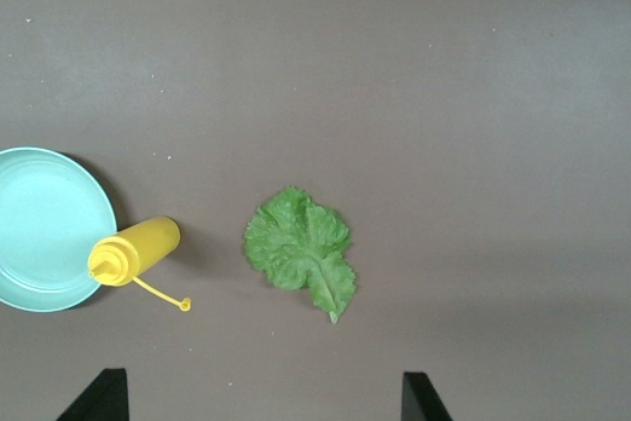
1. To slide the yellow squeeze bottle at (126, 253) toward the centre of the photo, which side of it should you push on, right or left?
Left
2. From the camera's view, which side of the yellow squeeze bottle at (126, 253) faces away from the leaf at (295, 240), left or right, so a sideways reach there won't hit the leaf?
Left
